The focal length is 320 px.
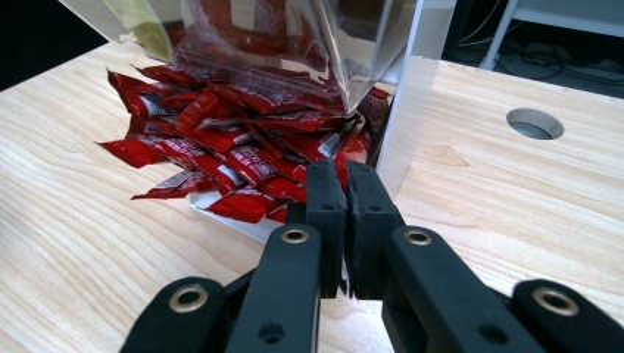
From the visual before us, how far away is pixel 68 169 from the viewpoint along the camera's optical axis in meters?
0.287

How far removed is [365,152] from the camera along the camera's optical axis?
149mm

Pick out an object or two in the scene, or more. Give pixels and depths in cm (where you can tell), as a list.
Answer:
- red packets [221, 138]: 14.2 cm
- clear wall [295, 44]

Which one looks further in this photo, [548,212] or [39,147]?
[39,147]

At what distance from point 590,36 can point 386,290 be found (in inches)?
86.77

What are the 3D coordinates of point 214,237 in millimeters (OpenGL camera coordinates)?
(-70, -44, -233)

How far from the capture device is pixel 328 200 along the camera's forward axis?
0.278 ft

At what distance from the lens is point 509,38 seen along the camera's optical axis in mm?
1776

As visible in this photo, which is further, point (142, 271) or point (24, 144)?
point (24, 144)

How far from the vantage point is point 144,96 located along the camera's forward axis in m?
0.157

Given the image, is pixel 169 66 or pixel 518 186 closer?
pixel 169 66

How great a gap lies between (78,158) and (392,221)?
32.4cm

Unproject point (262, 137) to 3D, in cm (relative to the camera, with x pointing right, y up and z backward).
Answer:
(-2.1, 1.8, -14.1)

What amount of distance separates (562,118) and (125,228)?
409 mm

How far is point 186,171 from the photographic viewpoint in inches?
6.07

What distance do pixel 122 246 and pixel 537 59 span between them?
6.640ft

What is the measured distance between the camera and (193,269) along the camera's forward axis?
8.50 inches

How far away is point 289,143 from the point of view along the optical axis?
135mm
